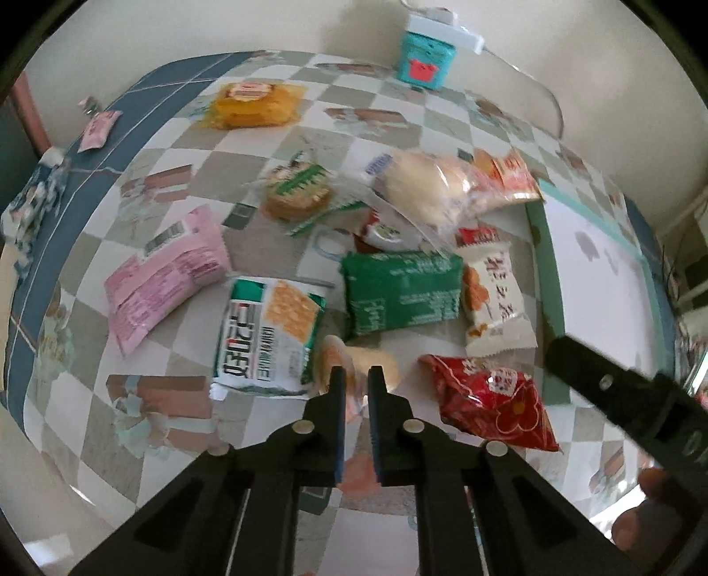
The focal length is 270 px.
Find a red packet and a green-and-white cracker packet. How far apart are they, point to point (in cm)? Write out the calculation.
Red packet: at (491, 399), depth ≈ 11.5 cm
Green-and-white cracker packet: at (270, 328), depth ≈ 14.0 cm
Offset across the image ≈ 11.7 cm
Depth offset = 14.0 − 11.5 = 2.5 cm
Straight-line distance = √(offset across the image² + depth offset²) = √(11.7² + 2.5²) = 12.0 cm
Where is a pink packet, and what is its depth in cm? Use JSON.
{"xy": [168, 275], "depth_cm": 13.7}
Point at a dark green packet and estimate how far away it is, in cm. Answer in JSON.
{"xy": [398, 288], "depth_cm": 15.1}
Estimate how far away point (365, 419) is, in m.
0.16
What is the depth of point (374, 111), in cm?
26.5
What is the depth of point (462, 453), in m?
0.07
